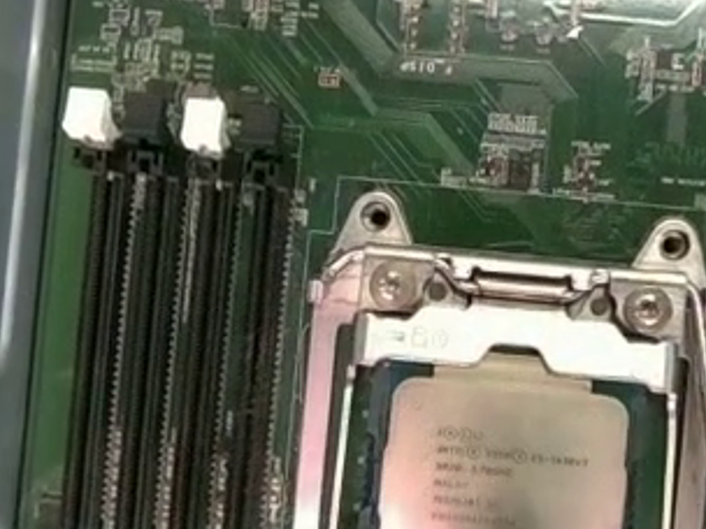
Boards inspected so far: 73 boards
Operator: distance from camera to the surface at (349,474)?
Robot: 17.2 centimetres
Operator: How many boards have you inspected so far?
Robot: 73 boards
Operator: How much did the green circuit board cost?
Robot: Can't tell from the photo.
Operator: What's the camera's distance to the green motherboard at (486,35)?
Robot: 17.1 centimetres
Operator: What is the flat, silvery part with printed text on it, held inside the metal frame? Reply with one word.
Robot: Processor
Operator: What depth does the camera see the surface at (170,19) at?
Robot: 17.9 centimetres
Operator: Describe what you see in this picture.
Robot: A close-up of a green computer motherboard shows a processor held in a metal socket frame, with a row of dark memory slots to its left.
